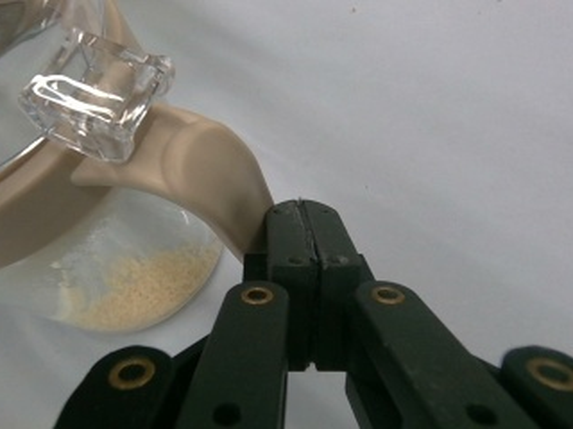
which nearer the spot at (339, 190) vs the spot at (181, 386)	the spot at (181, 386)
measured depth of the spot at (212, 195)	2.6 in
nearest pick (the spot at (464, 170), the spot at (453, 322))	the spot at (453, 322)
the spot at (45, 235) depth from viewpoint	2.9 in
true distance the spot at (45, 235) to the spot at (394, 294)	2.7 in
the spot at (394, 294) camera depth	2.8 in
